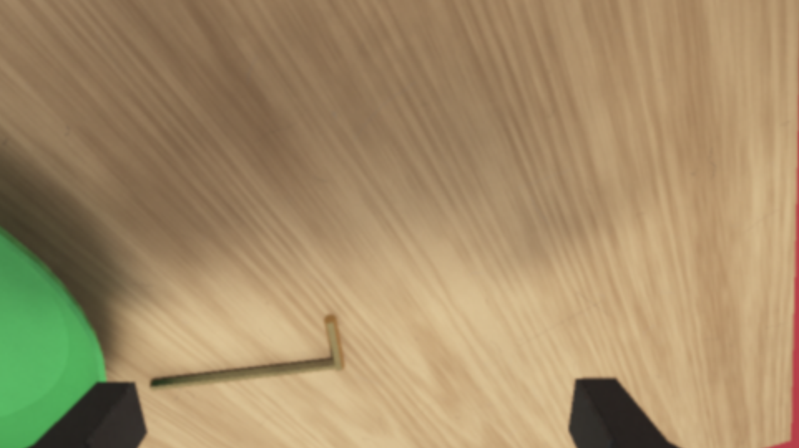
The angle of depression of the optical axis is 53°.
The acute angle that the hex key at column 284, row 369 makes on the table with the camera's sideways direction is 3°.
